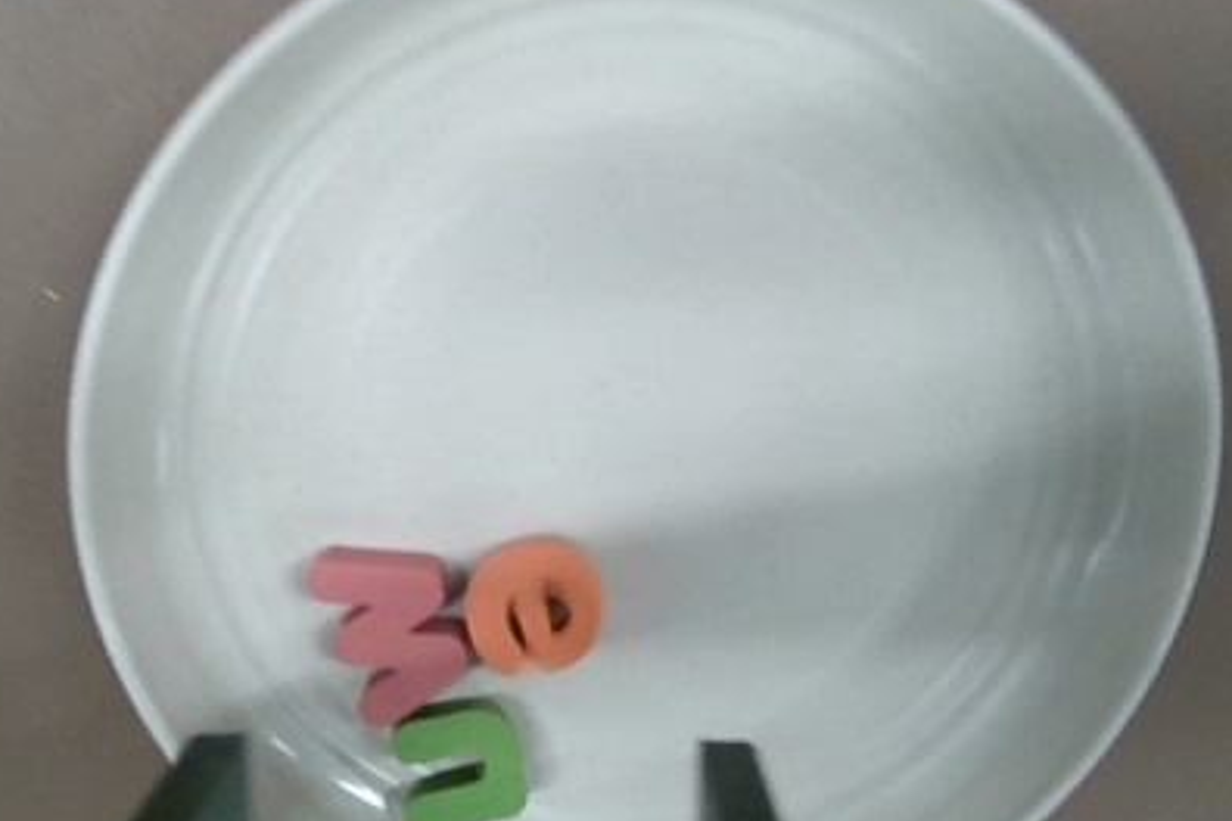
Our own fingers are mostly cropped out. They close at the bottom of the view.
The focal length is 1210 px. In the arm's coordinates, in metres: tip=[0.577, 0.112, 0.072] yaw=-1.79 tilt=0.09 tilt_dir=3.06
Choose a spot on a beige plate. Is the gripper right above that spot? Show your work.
Beige plate: pixel (801, 296)
Where the gripper would land: (493, 608)
Offset right in the image ≈ 0.058 m
Offset up in the image ≈ 0.059 m
Image right, in the arm's axes = (cos(yaw), sin(yaw)) = (cos(-1.79), sin(-1.79)) = (-0.217, -0.976)
Image up, in the arm's axes = (-sin(yaw), cos(yaw)) = (0.976, -0.217)
Move = offset right · image right + offset up · image up = 0.058 · (-0.217, -0.976) + 0.059 · (0.976, -0.217) = (0.045, -0.069) m
New position = tip + move = (0.577, 0.112) + (0.045, -0.069) = (0.622, 0.043) m
Length of the move = √(0.045² + (-0.069)²) = 0.082 m
Lined up (within 0.02 m)? 0.082 ≥ 0.02, so no
